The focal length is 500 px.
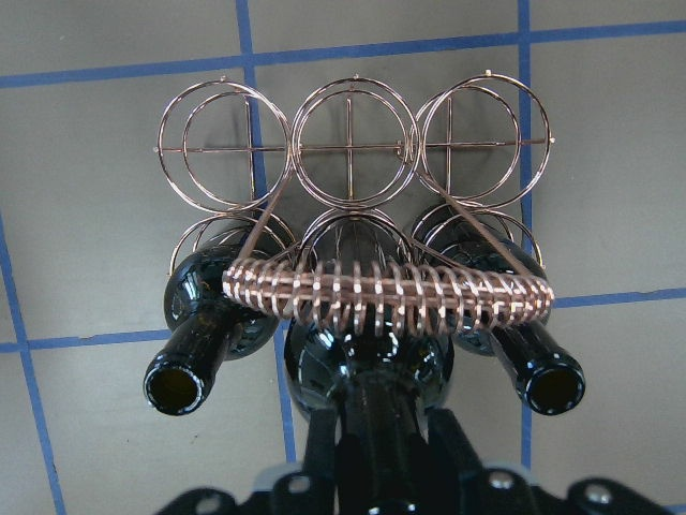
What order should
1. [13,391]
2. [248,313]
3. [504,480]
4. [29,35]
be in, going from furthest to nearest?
1. [13,391]
2. [29,35]
3. [248,313]
4. [504,480]

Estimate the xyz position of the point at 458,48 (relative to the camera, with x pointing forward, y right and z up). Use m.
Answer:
(0.424, 0.093, 0.176)

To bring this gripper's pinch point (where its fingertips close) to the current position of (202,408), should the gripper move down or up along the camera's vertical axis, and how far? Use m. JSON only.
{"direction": "down", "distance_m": 0.093}

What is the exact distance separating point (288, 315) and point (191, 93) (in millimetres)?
350

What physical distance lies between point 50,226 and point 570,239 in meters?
0.48

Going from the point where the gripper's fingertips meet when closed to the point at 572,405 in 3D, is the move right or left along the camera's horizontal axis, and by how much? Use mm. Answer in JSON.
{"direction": "right", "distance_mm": 85}

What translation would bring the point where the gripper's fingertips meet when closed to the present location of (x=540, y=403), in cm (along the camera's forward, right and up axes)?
(5.5, 7.2, -0.5)

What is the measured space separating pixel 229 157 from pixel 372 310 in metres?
0.33

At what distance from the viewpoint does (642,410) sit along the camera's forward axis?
0.50 m

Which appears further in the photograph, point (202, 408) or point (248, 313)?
point (202, 408)

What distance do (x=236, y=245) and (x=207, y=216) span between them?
146 mm

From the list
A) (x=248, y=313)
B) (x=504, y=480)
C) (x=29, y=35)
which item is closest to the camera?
(x=504, y=480)

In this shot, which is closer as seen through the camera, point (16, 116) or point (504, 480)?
point (504, 480)

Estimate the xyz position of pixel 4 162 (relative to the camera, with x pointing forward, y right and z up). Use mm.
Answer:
(438, -306, 81)

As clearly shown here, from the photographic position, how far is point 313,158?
0.44 metres

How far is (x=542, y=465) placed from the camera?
509 millimetres

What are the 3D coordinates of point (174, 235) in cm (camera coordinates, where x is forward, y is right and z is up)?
(45.4, -16.1, 1.7)

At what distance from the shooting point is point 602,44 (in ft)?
1.40

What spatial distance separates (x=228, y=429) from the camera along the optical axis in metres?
0.49

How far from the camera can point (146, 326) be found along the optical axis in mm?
472

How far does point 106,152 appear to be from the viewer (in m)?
0.44

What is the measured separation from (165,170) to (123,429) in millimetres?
263

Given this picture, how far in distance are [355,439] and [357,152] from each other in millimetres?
332

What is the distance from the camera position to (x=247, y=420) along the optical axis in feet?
1.62

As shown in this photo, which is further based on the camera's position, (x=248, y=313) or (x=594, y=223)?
(x=594, y=223)

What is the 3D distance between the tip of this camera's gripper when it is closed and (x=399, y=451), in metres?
0.03

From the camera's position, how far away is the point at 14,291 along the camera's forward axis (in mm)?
462
